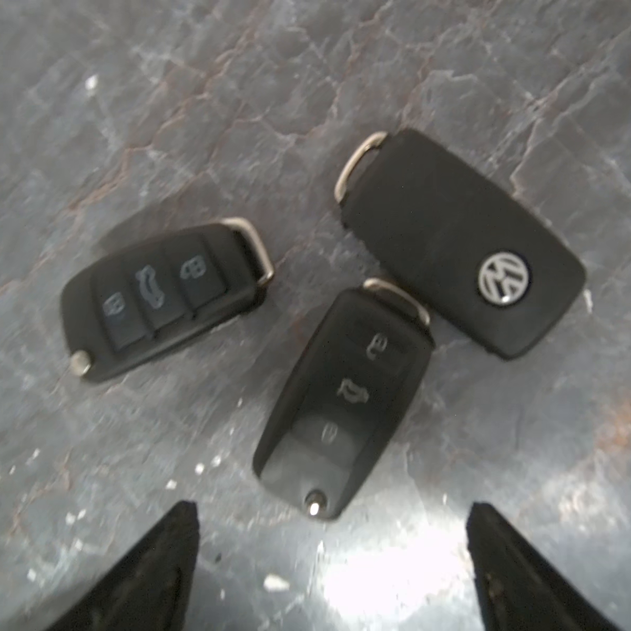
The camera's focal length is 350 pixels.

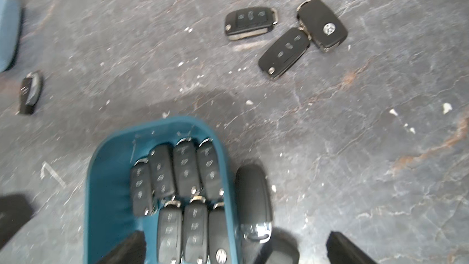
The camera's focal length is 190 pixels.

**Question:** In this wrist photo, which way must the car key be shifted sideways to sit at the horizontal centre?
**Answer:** left

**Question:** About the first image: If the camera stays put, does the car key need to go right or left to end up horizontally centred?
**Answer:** right

